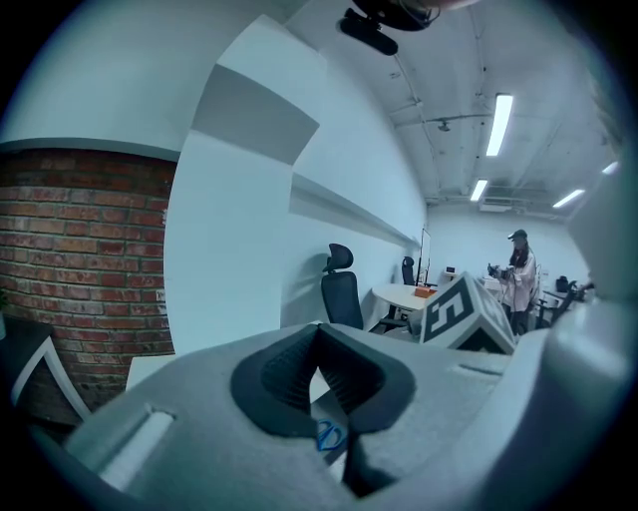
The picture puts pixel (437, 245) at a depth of 397 cm.
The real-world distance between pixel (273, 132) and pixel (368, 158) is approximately 98 cm.
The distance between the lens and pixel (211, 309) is 42 cm.
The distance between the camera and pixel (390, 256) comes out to 213 cm.
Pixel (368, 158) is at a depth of 113 cm.
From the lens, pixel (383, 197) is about 138 cm away.
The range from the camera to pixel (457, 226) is 363 cm.
